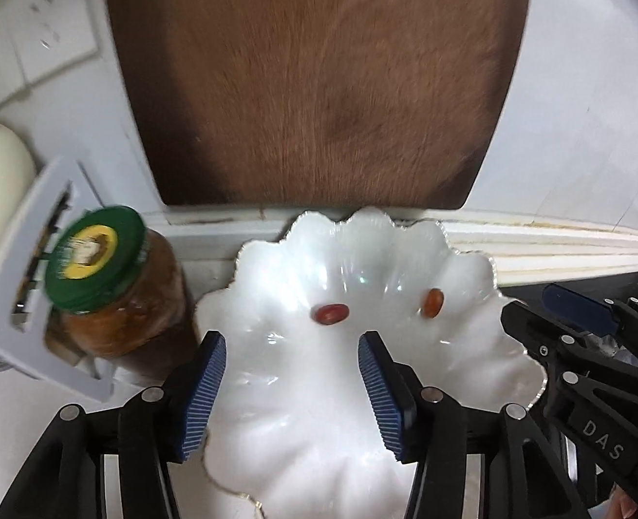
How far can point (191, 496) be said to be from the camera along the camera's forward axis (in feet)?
0.571

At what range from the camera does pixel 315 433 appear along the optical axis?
8.43 inches

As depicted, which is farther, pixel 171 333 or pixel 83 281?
pixel 171 333

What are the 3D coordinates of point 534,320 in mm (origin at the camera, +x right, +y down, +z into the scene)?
(109, 30, 120)

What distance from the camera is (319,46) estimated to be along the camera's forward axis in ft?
0.479

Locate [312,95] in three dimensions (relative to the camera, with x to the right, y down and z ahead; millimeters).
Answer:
(-2, -105, 172)

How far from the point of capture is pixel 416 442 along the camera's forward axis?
6.3 cm

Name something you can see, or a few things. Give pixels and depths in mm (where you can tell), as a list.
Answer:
- white slotted holder (18, 320)
- orange-red fruit (433, 303): 277 mm
- green lid (98, 257): 142 mm
- white scalloped dish (393, 242): 291 mm
- large wooden cutting board (320, 67): 157 mm
- darker fruit (330, 314): 269 mm

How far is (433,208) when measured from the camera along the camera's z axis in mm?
252

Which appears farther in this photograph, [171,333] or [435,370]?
[435,370]

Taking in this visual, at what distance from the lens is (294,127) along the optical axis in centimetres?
19.0

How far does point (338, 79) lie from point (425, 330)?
9.13 inches

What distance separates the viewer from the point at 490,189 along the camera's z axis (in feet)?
0.935

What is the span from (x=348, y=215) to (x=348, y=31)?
0.179 meters

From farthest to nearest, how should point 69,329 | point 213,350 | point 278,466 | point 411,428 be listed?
point 278,466 → point 69,329 → point 213,350 → point 411,428

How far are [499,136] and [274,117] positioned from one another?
0.209 m

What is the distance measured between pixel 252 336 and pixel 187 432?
18.2cm

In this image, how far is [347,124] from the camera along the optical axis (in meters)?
0.190
